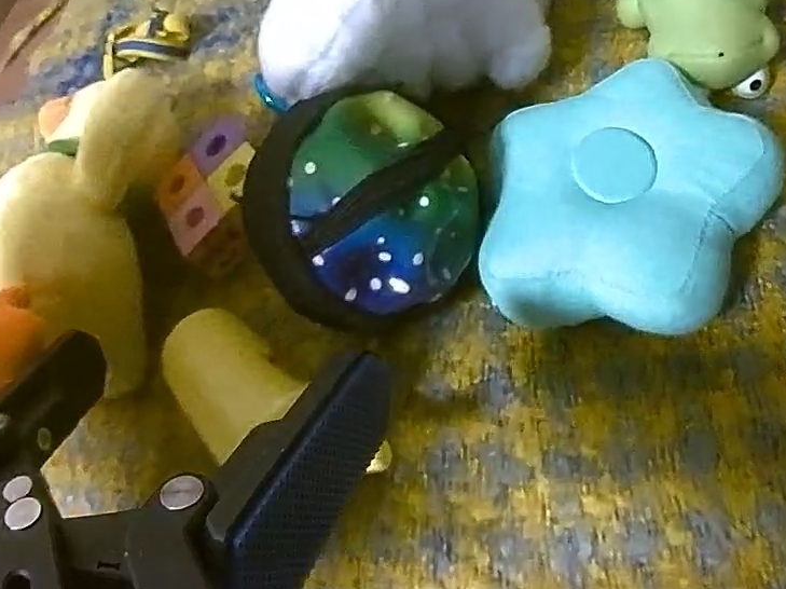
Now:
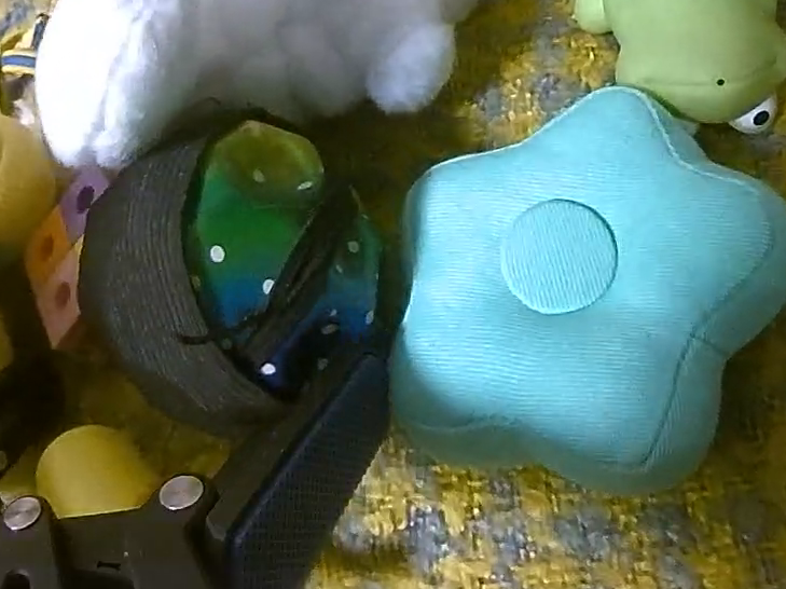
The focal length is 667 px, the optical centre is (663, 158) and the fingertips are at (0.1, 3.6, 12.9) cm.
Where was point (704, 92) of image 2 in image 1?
[710, 61]
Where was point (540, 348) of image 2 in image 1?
[602, 224]
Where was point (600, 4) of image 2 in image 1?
[635, 4]
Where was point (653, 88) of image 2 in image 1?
[674, 60]
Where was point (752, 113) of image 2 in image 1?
[748, 81]
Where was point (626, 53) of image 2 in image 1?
[655, 39]
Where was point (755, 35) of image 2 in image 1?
[747, 21]
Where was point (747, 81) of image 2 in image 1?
[741, 53]
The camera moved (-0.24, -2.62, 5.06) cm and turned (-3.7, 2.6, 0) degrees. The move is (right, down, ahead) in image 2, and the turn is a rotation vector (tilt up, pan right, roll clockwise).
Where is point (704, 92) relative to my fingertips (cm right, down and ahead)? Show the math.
Same point in image 1: (710, 61)
Lens distortion: small
With the camera's turn undone = (710, 61) rotated by (3.7, -2.6, 0) degrees = (680, 17)
Parallax in y = 17 - 92 = -75 px
Pixels from centre = 17 - 158 = -141 px
Depth = (focal length * move down - pixels from centre * move ahead) / parallax = (667 * (-2.62) - (-141) * 5.06) / (-75) = (-1747.54 - (-713.46)) / (-75) = -1034.08 / (-75) = 13.8 cm
Right of the camera = (x - centre x) * depth / focal length = (704 - 663) * 13.8 / 667 = 0.8 cm
Down from the camera = (y - centre y) * depth / focal length = (92 - 158) * 13.8 / 667 = -1.4 cm
From the fingertips = (right, down, depth) - fingertips = (0.8, -1.4, 13.8) - (0.1, 3.6, 12.9) = (0.7, -5.0, 0.9) cm
Between the fingers? no
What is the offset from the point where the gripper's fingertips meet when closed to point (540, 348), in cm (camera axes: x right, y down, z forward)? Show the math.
Same point in image 1: (602, 224)
Lens distortion: small
With the camera's turn undone = (602, 224) rotated by (3.7, -2.6, 0) degrees = (572, 181)
Parallax in y = 181 - 348 = -167 px
Pixels from centre = 181 - 158 = 23 px
Depth = (focal length * move down - pixels from centre * move ahead) / parallax = (667 * (-2.62) - 23 * 5.06) / (-167) = (-1747.54 - 116.38) / (-167) = -1863.92 / (-167) = 11.2 cm
Right of the camera: about -2.2 cm
Down from the camera: about 3.3 cm
From the fingertips = (right, down, depth) - fingertips = (-2.2, 3.3, 11.2) - (0.1, 3.6, 12.9) = (-2.3, -0.3, -1.7) cm
Between the fingers? maybe
